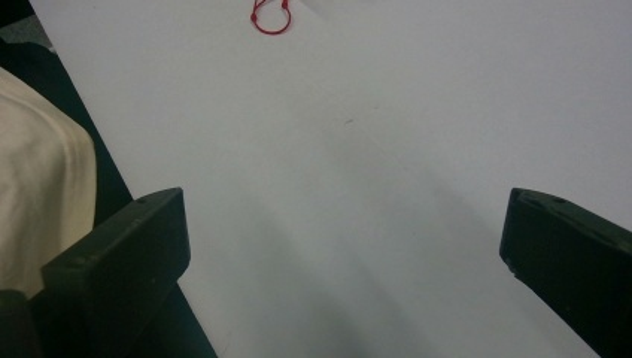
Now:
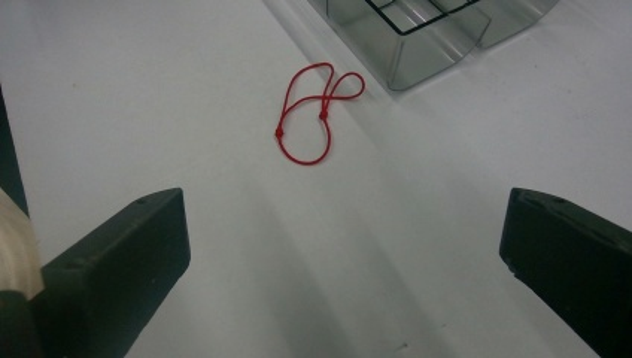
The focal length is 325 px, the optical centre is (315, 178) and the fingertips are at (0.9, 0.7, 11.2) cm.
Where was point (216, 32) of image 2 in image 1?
out of view
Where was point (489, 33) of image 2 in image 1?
out of view
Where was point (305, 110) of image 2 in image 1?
[271, 4]
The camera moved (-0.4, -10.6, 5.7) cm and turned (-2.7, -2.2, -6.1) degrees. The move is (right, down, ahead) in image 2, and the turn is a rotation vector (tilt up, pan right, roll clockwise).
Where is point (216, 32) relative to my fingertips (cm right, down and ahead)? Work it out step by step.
Match in image 1: out of view, so can't triangulate
Depth by eye ~ 20.5 cm
Right of the camera = (x - centre x) * depth / focal length = (216 - 315) * 20.5 / 325 = -6.2 cm
Down from the camera = (y - centre y) * depth / focal length = (32 - 178) * 20.5 / 325 = -9.2 cm
From the fingertips = (right, down, depth) - fingertips = (-6.2, -9.2, 20.5) - (0.9, 0.7, 11.2) = (-7.1, -9.9, 9.3) cm
If I closed now, would that point be between the fingertips? no
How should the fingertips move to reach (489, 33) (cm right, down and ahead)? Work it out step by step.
Match in image 1: out of view, so can't triangulate
Depth by eye ~ 17.7 cm
Right of the camera ~ 9.6 cm
Down from the camera ~ -8.0 cm
From the fingertips = (right, down, depth) - fingertips = (9.6, -8.0, 17.7) - (0.9, 0.7, 11.2) = (8.7, -8.7, 6.5) cm
If I closed now, would that point be between the fingertips? no
